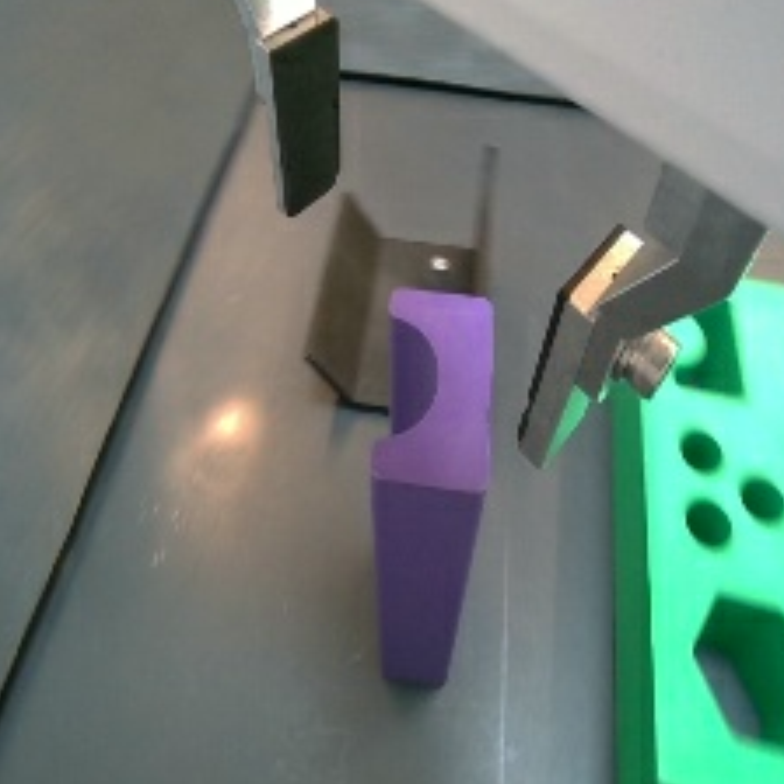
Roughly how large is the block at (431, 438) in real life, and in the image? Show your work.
Physical size ~ 15.6 cm
Edge pixels: (423, 684), (436, 296)
Size in the image = sqrt((436 - 423)**2 + (684 - 296)**2) = 388 px
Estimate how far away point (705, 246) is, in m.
0.088
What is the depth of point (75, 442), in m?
0.324
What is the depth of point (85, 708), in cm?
27.5
